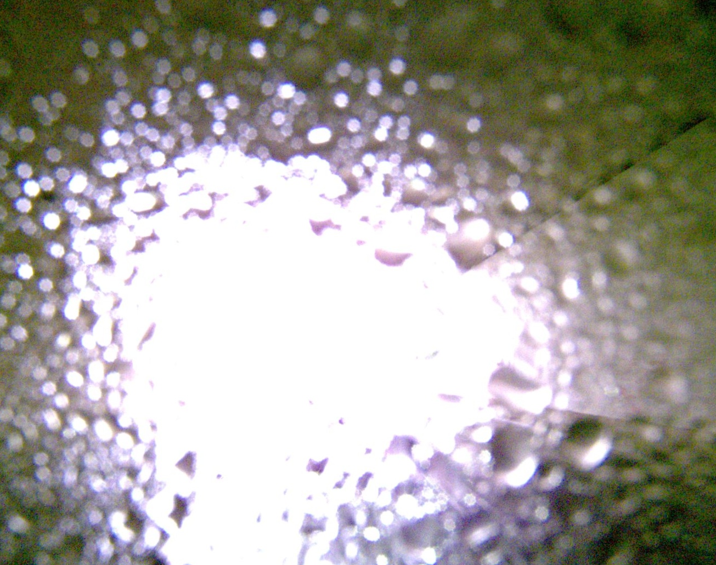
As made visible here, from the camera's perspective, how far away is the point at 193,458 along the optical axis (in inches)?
329

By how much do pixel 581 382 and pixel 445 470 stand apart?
8.57m

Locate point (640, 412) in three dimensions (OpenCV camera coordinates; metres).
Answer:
(6.63, 3.17, 11.95)

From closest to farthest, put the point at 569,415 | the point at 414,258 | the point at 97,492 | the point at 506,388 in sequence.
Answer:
1. the point at 97,492
2. the point at 569,415
3. the point at 506,388
4. the point at 414,258

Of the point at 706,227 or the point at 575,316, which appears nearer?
the point at 706,227

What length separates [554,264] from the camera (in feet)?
55.7

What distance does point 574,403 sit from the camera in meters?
15.1

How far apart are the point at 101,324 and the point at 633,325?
46.7ft

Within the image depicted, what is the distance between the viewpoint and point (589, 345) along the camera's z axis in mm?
14464

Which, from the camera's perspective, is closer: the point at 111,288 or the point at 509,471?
the point at 509,471

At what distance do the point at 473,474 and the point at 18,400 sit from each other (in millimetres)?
9352

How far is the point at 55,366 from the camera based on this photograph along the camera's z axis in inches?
450

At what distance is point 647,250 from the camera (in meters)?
12.3

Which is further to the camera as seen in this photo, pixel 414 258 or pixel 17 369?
pixel 414 258

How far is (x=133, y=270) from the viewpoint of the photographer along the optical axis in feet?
55.6

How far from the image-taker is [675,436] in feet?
34.0

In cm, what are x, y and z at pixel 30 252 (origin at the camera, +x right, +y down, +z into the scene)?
(-734, -62, 1096)

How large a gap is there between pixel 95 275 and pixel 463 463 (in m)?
11.5

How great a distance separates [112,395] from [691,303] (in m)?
15.0

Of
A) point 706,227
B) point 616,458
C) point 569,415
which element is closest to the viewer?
point 616,458

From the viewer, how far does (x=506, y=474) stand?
743 cm

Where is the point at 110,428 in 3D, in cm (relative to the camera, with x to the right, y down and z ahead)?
(-667, 392, 1247)

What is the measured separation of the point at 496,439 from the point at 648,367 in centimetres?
390
